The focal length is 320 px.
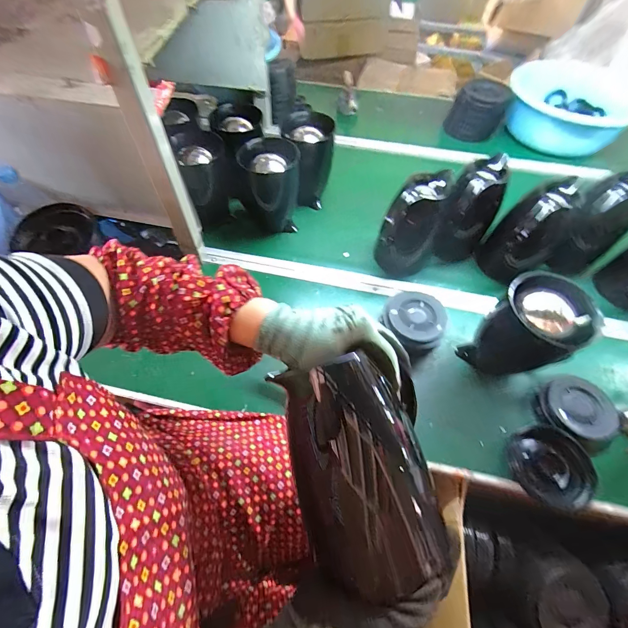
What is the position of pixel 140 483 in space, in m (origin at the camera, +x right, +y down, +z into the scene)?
(-0.140, 0.137, 0.253)

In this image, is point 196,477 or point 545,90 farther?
point 545,90

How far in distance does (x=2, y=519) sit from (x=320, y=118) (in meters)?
0.881

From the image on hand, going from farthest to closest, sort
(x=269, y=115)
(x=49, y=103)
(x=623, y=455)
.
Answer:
(x=269, y=115), (x=623, y=455), (x=49, y=103)

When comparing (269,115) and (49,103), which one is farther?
(269,115)

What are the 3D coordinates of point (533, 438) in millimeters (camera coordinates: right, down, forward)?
(370, 211, 570)

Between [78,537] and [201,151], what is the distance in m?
0.705

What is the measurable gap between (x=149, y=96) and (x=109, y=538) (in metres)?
0.574

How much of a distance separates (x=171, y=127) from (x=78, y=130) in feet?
0.732

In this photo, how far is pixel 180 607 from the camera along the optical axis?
9.47 inches

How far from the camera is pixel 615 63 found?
1289 millimetres

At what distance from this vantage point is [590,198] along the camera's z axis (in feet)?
2.245

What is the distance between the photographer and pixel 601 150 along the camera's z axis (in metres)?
1.049

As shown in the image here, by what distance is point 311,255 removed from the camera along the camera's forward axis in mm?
796

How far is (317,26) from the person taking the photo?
1.339 m

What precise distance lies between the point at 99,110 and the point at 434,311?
0.657 metres

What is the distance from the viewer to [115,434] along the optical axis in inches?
10.09

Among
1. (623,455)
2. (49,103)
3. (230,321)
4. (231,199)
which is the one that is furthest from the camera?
(231,199)

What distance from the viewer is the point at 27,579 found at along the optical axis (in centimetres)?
17.4

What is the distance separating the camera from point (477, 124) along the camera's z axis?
1.066 m

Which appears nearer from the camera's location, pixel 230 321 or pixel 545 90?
pixel 230 321

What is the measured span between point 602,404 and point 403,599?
54.8 cm

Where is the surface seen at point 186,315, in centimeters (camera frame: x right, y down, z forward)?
(-13.1, 0.2, 32.4)
